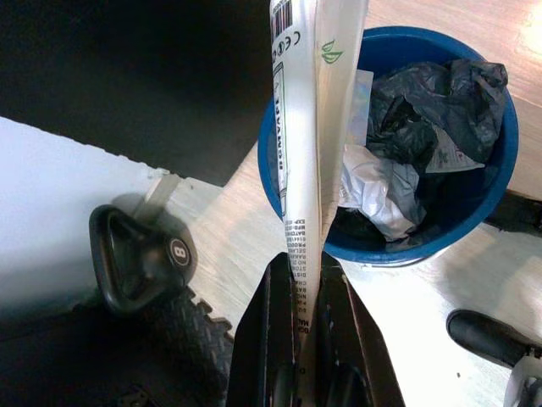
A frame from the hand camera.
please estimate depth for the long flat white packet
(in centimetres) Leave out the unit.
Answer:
7.6
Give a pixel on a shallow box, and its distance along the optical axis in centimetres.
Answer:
Not in view
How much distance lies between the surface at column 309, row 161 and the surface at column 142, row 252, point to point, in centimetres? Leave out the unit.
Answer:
68.5
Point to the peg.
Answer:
No peg visible
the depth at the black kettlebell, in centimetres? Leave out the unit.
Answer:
68.3
